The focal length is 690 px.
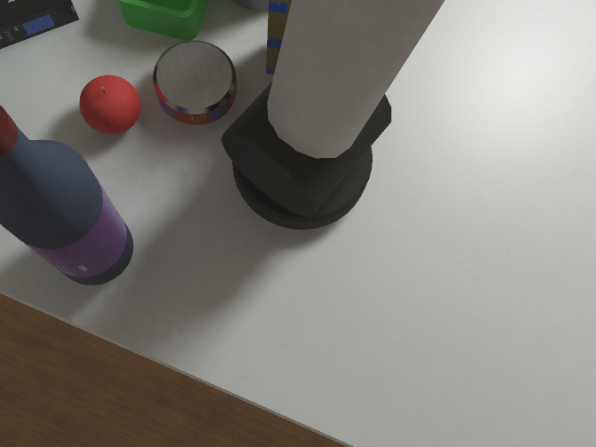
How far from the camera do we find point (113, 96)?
2.249ft

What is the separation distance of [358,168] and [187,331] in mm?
235

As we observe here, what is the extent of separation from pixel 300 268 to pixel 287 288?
0.081 feet

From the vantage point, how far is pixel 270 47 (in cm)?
70.9

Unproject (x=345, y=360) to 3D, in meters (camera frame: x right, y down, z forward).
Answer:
(0.047, 0.136, 0.683)

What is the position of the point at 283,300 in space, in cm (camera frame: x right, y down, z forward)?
(-1.5, 7.7, 69.5)

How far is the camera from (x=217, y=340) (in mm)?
681

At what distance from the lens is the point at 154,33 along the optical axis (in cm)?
76.8

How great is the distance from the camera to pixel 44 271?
688 mm

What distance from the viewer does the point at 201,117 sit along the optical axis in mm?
720

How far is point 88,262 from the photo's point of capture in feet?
1.982

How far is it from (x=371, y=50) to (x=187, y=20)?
0.386m

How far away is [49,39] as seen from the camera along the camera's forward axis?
2.484ft

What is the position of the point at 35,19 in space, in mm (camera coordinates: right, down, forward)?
(-273, -213, 731)

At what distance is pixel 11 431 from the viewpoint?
55.66 inches

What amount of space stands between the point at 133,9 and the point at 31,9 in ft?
0.336

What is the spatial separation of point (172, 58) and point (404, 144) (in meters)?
0.262
